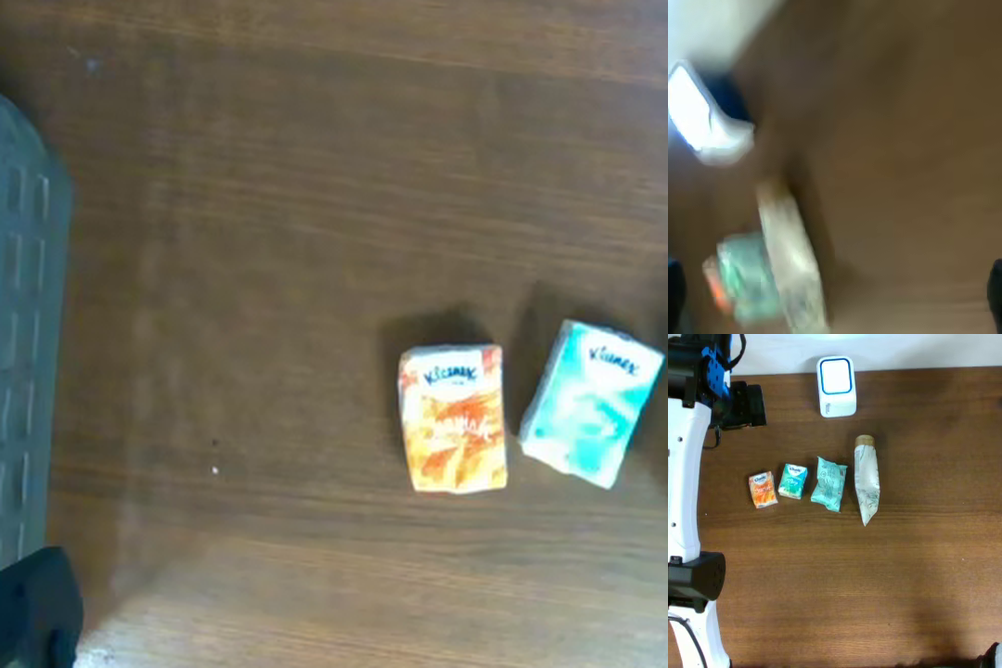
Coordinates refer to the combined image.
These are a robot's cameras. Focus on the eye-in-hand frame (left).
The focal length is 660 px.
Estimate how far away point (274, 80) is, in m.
0.368
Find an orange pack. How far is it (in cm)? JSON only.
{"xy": [454, 420], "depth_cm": 34.6}
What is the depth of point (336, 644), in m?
0.383
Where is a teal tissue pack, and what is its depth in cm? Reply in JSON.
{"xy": [598, 403], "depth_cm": 33.9}
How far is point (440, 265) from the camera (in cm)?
36.9
